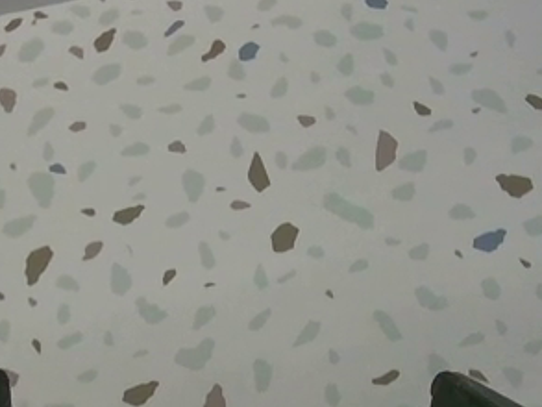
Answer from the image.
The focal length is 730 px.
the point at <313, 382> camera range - 364 millimetres.
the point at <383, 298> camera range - 385 millimetres.
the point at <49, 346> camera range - 380 millimetres.
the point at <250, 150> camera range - 437 millimetres.
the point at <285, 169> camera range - 429 millimetres.
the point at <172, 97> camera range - 461 millimetres.
